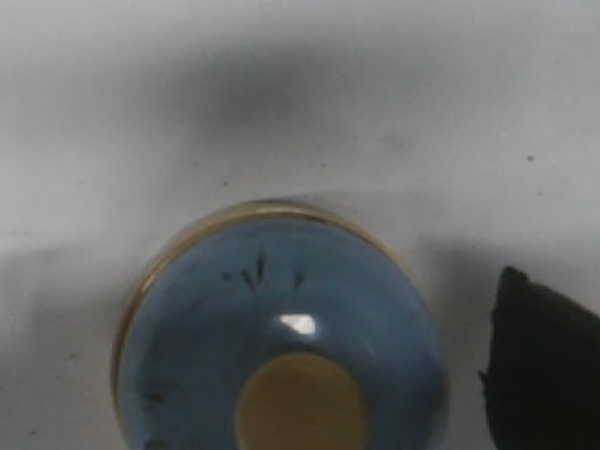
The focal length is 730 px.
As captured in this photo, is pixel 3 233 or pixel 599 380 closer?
pixel 599 380

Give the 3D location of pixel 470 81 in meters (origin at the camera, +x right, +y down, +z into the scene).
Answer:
(0.036, -0.030, 0.156)

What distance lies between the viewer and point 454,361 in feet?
0.519

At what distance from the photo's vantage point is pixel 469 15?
156 millimetres

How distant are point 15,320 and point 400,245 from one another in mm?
80

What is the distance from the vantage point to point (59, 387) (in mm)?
148

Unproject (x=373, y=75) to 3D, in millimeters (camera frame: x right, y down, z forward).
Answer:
(15, -31, 154)

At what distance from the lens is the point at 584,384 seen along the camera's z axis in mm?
90

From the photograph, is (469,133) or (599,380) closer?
(599,380)

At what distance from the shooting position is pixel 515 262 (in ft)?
0.521

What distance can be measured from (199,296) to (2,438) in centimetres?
6.0

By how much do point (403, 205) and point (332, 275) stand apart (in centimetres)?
3.9

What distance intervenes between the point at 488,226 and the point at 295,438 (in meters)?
0.068

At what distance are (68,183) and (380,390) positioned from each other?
0.074 meters

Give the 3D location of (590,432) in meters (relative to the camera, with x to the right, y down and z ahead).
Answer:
(0.033, 0.023, 0.089)

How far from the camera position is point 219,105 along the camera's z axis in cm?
15.0

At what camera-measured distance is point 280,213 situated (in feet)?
0.487

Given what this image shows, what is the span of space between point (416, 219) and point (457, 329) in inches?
0.95

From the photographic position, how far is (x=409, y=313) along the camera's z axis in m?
0.126

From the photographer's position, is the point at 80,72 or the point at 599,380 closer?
the point at 599,380

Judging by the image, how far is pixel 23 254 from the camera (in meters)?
0.146
